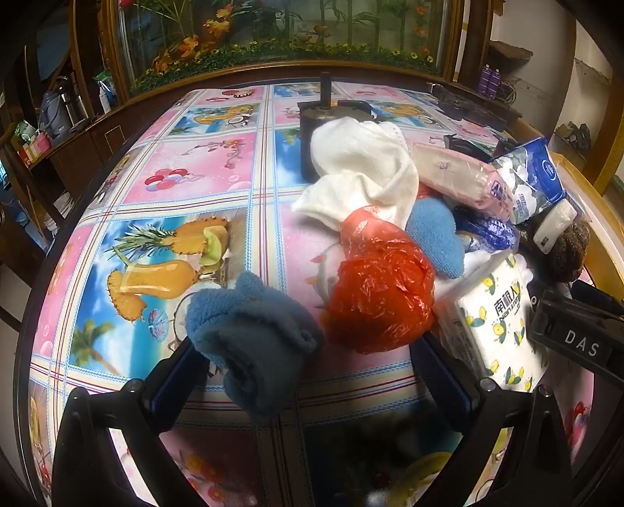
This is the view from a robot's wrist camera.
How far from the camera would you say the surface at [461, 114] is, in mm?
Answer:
349
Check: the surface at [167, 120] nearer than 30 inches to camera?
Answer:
yes
